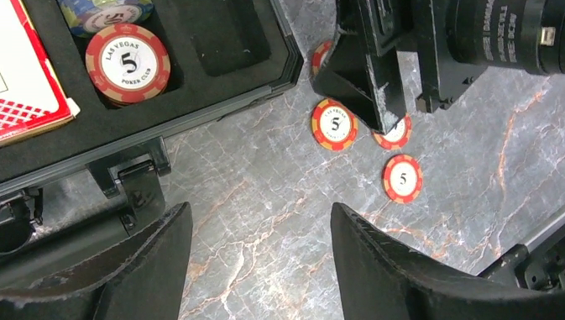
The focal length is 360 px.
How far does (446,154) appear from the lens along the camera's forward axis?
0.32 metres

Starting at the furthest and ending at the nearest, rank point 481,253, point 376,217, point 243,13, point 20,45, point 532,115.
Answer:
point 532,115
point 481,253
point 376,217
point 243,13
point 20,45

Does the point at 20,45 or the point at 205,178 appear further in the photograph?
the point at 205,178

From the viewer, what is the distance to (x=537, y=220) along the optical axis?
0.37 metres

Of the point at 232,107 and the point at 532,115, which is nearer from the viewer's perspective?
the point at 232,107

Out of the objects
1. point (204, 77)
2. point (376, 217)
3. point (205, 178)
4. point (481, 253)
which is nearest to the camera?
point (204, 77)

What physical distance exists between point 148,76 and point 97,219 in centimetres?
8.4

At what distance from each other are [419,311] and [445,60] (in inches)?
5.74

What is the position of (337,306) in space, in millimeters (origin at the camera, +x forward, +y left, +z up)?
(274, -41, -111)

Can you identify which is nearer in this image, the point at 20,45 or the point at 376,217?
the point at 20,45

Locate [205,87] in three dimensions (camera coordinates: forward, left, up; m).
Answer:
(0.182, 0.039, 0.036)

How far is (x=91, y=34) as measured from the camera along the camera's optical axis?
0.572 feet

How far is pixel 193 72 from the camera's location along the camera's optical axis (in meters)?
0.18

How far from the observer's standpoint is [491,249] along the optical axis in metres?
0.34

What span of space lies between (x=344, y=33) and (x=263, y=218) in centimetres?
13.2

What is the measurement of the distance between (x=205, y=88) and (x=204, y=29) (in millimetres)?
46

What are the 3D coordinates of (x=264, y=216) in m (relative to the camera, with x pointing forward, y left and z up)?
(0.253, 0.013, -0.039)

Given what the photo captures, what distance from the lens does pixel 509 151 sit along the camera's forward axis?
35.8 cm

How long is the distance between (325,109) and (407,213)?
0.11 meters

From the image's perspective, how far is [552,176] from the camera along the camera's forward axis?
1.255 feet

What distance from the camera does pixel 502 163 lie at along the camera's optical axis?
0.35 meters

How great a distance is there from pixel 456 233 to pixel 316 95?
0.584 ft

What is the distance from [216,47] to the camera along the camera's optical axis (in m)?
0.21
